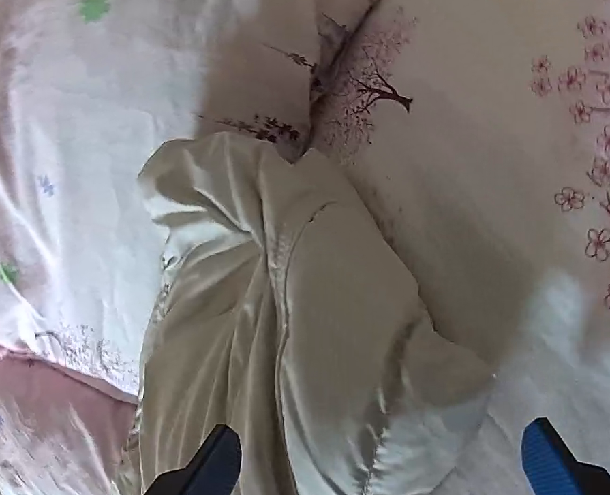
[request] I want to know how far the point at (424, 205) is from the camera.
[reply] Depth: 144 mm.
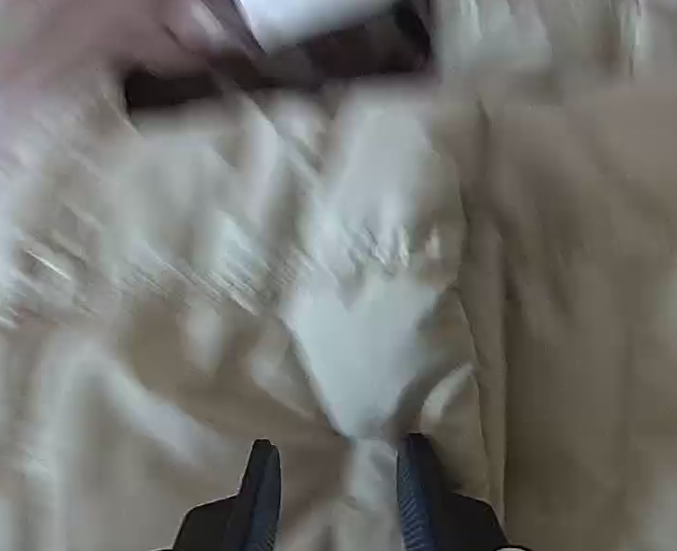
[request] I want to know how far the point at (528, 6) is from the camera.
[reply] Depth: 216 mm.
